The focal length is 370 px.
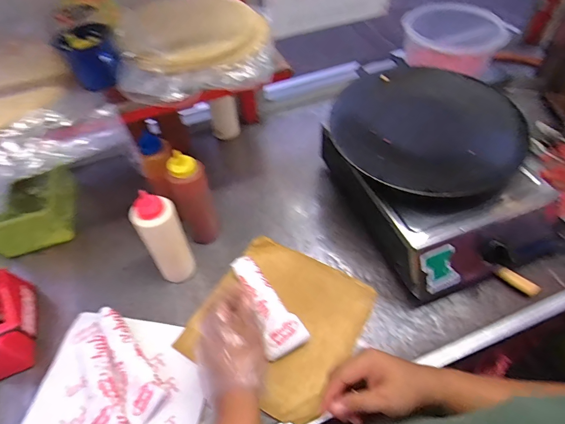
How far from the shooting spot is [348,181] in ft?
2.54

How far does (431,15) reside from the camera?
95.3 centimetres

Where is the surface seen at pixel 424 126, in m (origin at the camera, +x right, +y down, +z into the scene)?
(0.270, -0.162, 0.695)

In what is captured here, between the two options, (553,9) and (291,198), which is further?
(553,9)

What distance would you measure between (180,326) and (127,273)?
0.498 ft

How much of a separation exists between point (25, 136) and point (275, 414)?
0.51 metres

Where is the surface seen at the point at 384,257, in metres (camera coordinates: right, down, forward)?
(0.182, 0.080, 0.649)

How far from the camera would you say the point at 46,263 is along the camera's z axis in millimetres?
749

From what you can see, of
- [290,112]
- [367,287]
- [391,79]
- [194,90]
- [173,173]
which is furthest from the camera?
[290,112]

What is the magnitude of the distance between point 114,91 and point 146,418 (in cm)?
47.1

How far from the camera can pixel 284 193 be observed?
80.7 cm

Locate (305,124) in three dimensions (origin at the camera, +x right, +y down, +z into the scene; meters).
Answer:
(0.059, -0.227, 0.947)

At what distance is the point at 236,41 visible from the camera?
1.803ft

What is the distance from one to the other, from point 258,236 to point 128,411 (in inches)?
13.80

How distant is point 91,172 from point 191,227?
0.31m

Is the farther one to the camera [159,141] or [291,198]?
[291,198]

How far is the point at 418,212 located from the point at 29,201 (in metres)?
0.80

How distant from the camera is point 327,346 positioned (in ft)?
1.90

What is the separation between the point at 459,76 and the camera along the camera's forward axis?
722 mm

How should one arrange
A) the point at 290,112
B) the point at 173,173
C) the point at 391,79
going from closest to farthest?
the point at 173,173, the point at 391,79, the point at 290,112

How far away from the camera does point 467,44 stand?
105.3 cm

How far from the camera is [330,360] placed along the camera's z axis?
570 mm

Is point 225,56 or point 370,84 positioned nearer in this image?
point 225,56
